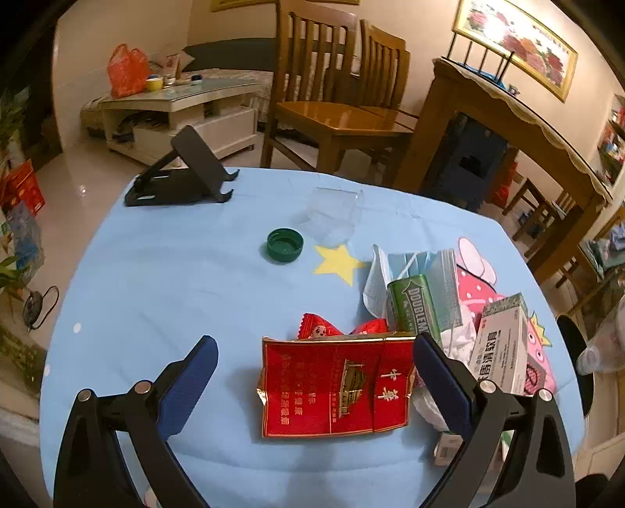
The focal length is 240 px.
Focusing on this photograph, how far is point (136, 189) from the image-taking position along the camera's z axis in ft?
0.75

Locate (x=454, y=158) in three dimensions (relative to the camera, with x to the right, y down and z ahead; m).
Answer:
(0.805, -0.635, 1.098)

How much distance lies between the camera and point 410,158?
0.71 m

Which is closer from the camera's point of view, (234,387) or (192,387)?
(192,387)

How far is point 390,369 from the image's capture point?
0.13m

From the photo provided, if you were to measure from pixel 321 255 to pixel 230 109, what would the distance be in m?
1.27

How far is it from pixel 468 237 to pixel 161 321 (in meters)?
0.38

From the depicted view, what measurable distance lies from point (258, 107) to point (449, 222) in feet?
5.01

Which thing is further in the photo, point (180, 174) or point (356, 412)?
point (180, 174)

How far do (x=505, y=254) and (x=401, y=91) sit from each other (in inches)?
51.91

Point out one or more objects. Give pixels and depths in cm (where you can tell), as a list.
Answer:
- medicine box (501, 344)
- blue tablecloth (176, 281): 17.5 cm
- green bottle cap (286, 245): 21.5 cm
- wooden table (508, 129)
- black phone stand (183, 172)
- blue face mask (425, 270): 17.9 cm

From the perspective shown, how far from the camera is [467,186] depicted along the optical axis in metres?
1.15

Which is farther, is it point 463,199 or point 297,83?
point 463,199

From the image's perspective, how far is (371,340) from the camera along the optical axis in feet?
0.41

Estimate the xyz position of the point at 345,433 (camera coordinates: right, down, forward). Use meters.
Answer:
(0.018, 0.096, 0.116)

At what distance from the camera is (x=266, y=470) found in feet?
0.34

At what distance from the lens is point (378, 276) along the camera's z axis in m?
0.19

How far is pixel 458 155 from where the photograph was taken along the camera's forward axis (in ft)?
3.54
